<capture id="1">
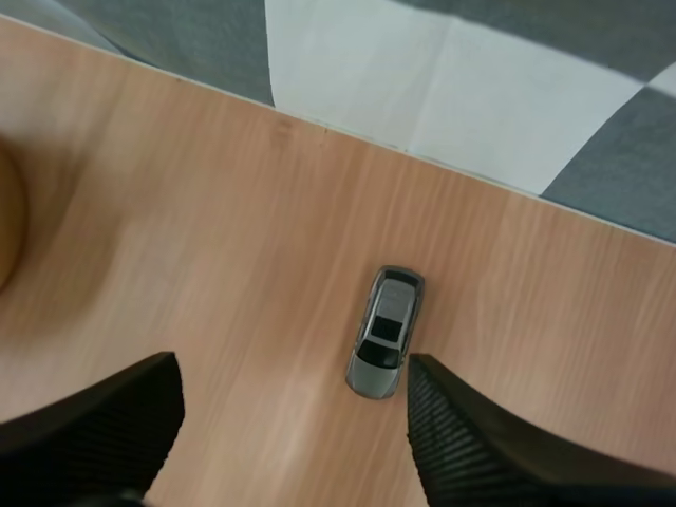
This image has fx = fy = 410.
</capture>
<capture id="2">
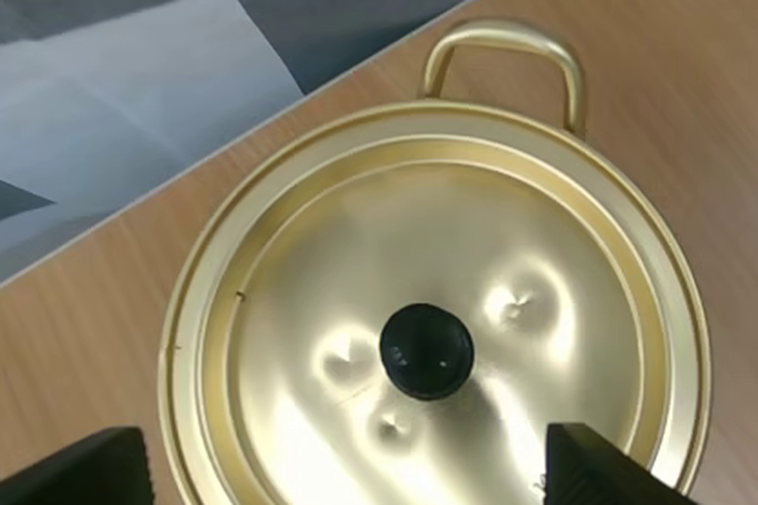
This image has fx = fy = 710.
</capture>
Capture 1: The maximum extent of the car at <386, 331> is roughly 7 centimetres.
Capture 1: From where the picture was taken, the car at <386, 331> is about 20 centimetres away.
